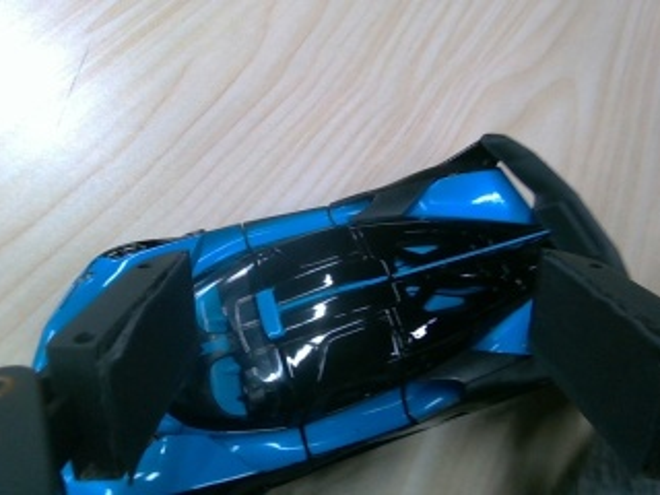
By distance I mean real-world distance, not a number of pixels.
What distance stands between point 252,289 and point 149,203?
0.066 meters

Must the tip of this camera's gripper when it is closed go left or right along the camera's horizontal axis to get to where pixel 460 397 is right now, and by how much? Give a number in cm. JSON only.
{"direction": "right", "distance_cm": 2.3}

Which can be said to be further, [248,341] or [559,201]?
[559,201]

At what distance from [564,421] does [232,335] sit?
97 mm

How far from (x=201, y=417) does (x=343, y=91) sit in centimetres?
13.5

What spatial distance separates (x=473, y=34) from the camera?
0.205 meters

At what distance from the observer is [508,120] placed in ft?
0.593

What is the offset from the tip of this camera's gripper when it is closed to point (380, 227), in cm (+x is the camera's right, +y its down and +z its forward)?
(0.6, -1.3, 0.2)

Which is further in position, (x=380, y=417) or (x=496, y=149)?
(x=496, y=149)

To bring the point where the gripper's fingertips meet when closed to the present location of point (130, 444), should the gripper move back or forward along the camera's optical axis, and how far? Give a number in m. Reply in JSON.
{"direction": "back", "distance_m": 0.044}

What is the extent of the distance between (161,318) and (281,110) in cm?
11.6

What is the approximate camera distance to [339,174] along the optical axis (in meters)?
0.162

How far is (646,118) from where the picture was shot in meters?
0.188

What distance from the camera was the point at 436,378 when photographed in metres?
0.104

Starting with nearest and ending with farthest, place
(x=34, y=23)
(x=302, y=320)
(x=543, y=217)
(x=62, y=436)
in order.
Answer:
1. (x=62, y=436)
2. (x=302, y=320)
3. (x=543, y=217)
4. (x=34, y=23)

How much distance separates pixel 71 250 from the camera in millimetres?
140

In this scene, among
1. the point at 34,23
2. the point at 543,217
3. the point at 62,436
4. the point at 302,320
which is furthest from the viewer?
the point at 34,23

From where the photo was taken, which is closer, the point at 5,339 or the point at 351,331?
the point at 351,331

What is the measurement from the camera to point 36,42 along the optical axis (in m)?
0.181

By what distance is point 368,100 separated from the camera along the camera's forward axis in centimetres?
18.0

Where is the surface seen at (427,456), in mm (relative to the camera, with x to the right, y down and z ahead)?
(26, 56, 121)

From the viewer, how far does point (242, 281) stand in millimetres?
109

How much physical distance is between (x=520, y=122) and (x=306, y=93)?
3.42 inches

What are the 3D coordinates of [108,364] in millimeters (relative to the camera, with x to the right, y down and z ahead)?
(-33, 17, 65)

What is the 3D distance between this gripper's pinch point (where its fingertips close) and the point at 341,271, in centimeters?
0.9

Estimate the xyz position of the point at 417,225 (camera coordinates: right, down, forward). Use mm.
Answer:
(23, -6, 119)

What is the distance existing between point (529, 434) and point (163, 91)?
0.173m
